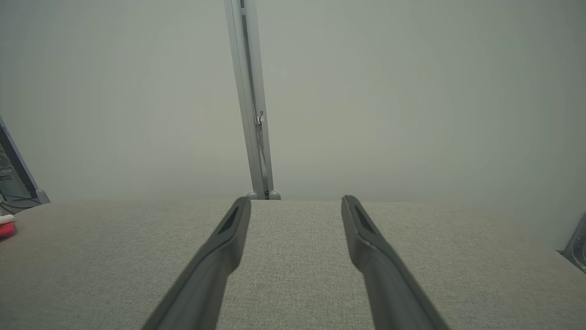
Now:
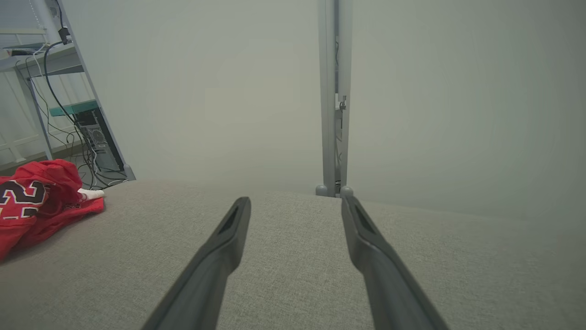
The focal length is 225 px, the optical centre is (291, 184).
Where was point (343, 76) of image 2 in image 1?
[258, 94]
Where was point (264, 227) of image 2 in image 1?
[183, 228]
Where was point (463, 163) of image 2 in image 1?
[361, 163]
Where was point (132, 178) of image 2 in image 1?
[47, 201]
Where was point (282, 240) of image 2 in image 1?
[198, 237]
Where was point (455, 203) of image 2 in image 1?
[361, 196]
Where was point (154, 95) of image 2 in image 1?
[68, 113]
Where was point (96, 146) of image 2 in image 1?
[1, 172]
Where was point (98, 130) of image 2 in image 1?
[1, 153]
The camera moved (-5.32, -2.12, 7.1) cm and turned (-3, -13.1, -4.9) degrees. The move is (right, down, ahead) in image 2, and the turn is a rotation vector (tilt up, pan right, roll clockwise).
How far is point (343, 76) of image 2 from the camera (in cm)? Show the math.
Match in image 1: (258, 94)
Lens distortion: small
Corrected for the turn = (258, 94) rotated by (3, 13.1, 4.9) degrees = (318, 80)
Shift in x = 318 - 343 = -25 px
Pixels from centre = 318 - 291 = 27 px
Depth = (focal length * move right - pixels from centre * move ahead) / shift = (225 * (-5.32) - 27 * 7.1) / (-25) = (-1197 - 191.7) / (-25) = -1388.7 / (-25) = 55.5 cm
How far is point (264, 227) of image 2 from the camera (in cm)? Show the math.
Match in image 1: (183, 228)
Lens distortion: small
Corrected for the turn = (183, 228) rotated by (3, 13.1, 4.9) degrees = (239, 206)
Shift in x = 239 - 264 = -25 px
Pixels from centre = 239 - 291 = -52 px
Depth = (focal length * move right - pixels from centre * move ahead) / shift = (225 * (-5.32) - (-52) * 7.1) / (-25) = (-1197 - (-369.2)) / (-25) = -827.8 / (-25) = 33.1 cm
